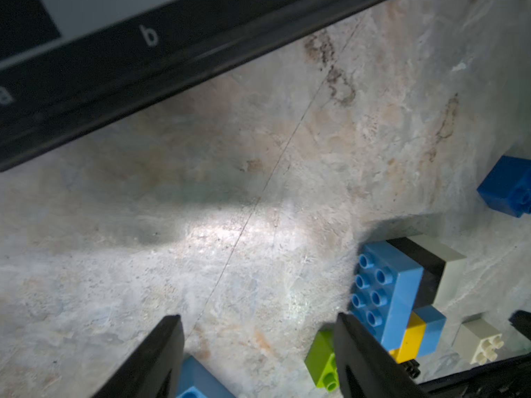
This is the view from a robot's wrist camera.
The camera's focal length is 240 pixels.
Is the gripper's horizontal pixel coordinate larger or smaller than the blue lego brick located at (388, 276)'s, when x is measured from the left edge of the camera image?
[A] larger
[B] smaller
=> [B]
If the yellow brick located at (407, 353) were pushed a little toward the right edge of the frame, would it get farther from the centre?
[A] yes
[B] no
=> [A]
